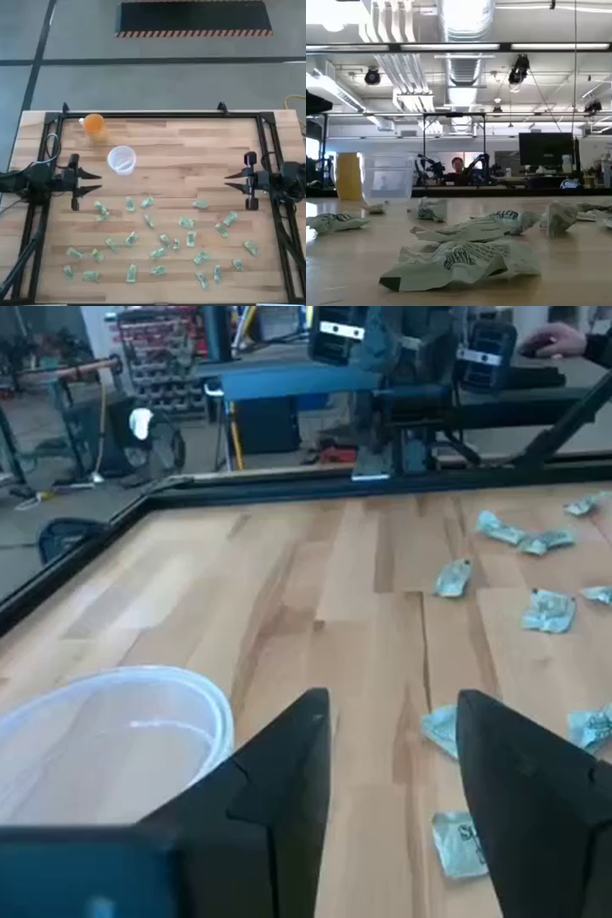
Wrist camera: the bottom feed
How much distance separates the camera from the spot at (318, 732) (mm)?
86 mm
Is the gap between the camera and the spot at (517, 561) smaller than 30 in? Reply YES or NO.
YES
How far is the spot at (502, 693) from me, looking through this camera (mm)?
271 mm
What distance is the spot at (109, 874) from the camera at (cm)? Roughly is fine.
4 cm
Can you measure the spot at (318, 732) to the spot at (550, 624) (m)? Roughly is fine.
0.26 m
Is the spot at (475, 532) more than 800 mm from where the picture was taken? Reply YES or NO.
NO
